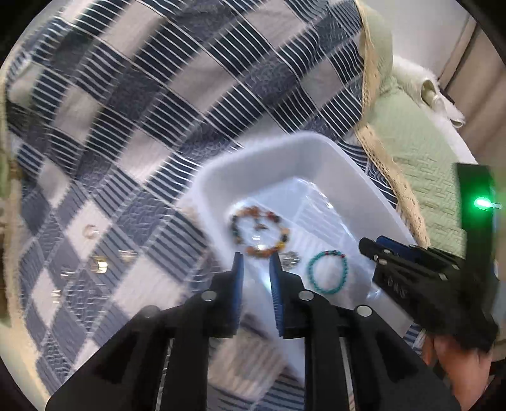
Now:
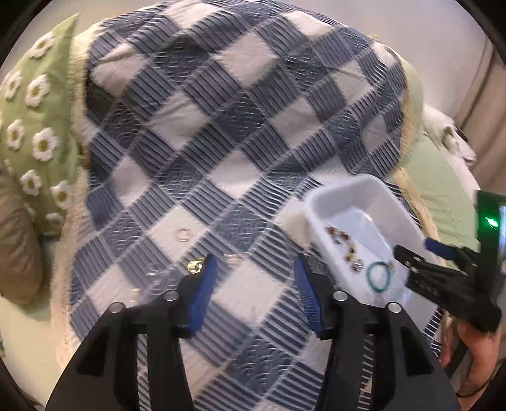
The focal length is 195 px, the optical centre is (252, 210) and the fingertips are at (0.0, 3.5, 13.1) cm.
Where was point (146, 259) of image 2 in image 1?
[63, 260]
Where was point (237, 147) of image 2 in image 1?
[138, 124]
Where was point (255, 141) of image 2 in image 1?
[155, 113]
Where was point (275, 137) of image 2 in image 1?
[179, 103]
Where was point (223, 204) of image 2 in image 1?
[127, 192]
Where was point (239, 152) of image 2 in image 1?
[141, 130]
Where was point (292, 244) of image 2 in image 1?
[196, 233]
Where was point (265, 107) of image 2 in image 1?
[158, 72]
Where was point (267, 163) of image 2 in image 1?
[175, 136]
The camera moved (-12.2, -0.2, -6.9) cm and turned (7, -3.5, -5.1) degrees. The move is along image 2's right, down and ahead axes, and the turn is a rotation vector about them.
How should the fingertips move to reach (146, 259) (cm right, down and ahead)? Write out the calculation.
Same point in image 1: (63, 260)
Lens distortion: too large to triangulate
Depth ≈ 26.1 cm
Right of the camera ≈ -16.3 cm
Down from the camera ≈ 7.6 cm
From the fingertips = (right, down, depth) - fingertips = (-16.3, 7.6, 26.1) - (0.0, 3.5, 13.1) = (-16.3, 4.1, 13.0) cm
Is that point where the fingertips would close? no
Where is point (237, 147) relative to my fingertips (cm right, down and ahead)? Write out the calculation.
Same point in image 1: (138, 124)
Lens distortion: too large to triangulate
Depth ≈ 33.2 cm
Right of the camera ≈ -2.6 cm
Down from the camera ≈ -11.2 cm
From the fingertips = (right, down, depth) - fingertips = (-2.6, -11.2, 33.2) - (0.0, 3.5, 13.1) = (-2.6, -14.7, 20.1) cm
Is that point where the fingertips would close? no
